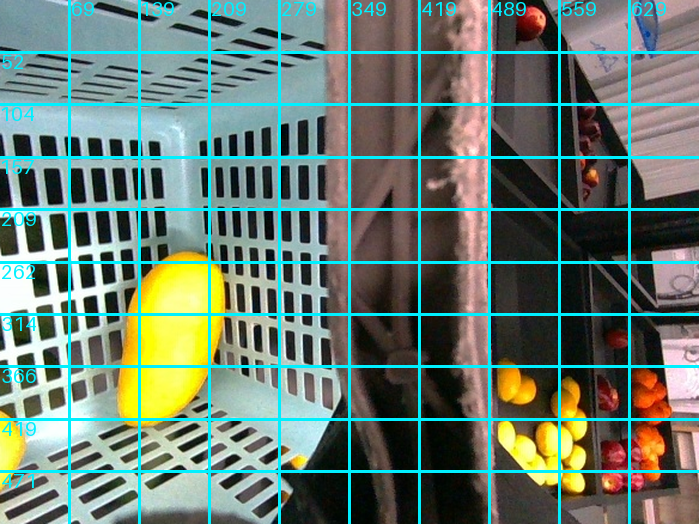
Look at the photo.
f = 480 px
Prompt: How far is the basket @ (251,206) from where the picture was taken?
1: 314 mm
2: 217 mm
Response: 1

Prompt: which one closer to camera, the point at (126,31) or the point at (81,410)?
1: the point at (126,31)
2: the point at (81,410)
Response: 1

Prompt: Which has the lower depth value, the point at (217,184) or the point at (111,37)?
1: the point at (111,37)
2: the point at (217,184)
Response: 1

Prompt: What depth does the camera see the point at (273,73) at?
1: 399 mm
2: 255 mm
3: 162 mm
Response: 2

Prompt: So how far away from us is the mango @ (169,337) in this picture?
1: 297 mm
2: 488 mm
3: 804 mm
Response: 1

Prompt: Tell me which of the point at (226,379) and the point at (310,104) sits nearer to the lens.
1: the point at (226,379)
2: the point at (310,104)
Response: 2

